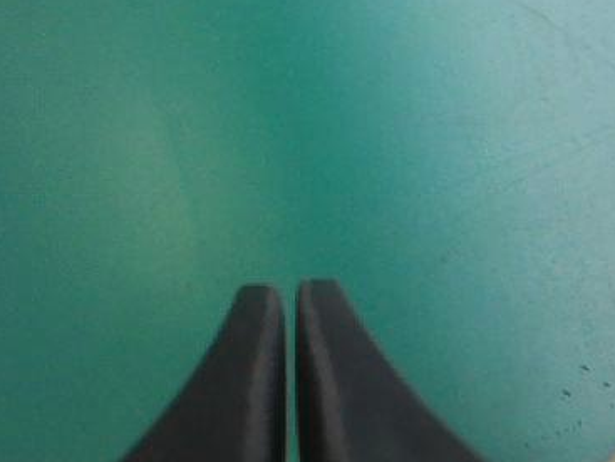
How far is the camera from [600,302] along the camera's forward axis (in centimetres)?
38.1

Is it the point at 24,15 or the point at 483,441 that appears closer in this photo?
the point at 483,441

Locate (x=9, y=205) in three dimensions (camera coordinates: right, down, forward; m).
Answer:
(-0.177, -0.015, 0.489)

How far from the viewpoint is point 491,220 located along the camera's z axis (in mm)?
405

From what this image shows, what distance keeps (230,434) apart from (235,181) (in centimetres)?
37.4

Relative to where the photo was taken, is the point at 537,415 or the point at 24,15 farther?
the point at 24,15

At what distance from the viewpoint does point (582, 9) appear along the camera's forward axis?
0.42 meters

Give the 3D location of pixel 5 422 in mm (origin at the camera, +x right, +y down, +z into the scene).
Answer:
(-157, 99, 447)

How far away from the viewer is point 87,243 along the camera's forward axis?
18.31 inches

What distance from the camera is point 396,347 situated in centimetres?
40.1

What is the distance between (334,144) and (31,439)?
0.22 meters

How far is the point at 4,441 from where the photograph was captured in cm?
44.4

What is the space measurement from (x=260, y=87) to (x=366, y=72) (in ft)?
0.20

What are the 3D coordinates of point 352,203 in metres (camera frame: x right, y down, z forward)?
(0.023, -0.014, 0.427)

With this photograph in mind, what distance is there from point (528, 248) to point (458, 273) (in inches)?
1.36

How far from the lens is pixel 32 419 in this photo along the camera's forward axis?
17.44 inches

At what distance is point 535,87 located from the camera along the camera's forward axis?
418mm

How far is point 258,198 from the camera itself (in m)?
0.44

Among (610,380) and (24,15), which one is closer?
(610,380)

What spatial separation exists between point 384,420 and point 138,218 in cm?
39.1
